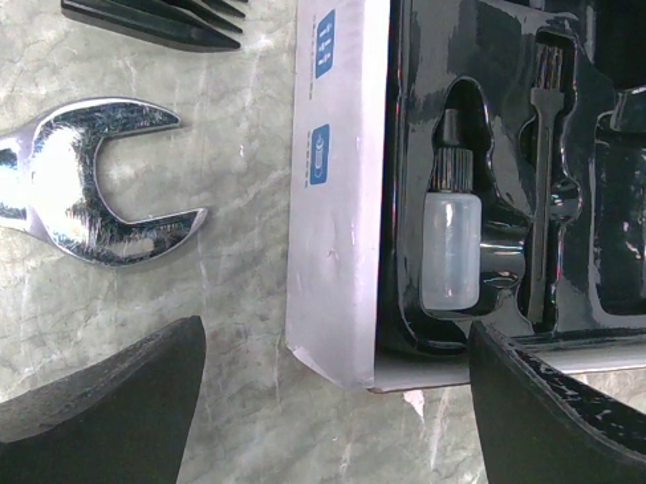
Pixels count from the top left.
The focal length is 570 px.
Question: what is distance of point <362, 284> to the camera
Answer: 5.3 in.

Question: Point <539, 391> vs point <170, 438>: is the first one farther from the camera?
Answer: No.

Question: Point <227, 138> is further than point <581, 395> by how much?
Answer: 3.5 in.

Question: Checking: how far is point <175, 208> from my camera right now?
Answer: 7.0 in.

